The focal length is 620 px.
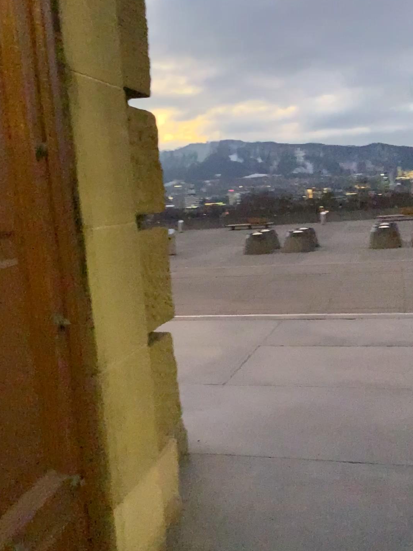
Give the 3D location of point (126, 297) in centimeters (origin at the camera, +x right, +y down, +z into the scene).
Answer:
(-31, 9, 242)

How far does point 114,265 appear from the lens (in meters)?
2.32

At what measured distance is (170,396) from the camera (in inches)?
116

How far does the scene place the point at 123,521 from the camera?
7.53 feet

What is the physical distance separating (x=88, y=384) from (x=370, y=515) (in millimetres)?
1610

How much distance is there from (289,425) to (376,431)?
1.86ft

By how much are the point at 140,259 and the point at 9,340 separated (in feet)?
3.28

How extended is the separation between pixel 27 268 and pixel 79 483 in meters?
0.74

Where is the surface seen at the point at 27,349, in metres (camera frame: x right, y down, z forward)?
(-0.50, 0.21, 1.72)

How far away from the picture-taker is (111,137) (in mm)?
2310

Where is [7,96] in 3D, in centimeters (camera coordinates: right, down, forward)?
(-53, -48, 169)

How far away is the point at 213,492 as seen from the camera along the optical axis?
3230 millimetres

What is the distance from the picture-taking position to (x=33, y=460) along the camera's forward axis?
5.60ft

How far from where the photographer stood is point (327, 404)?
439cm

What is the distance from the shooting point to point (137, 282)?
2.54 meters

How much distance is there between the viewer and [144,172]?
263cm
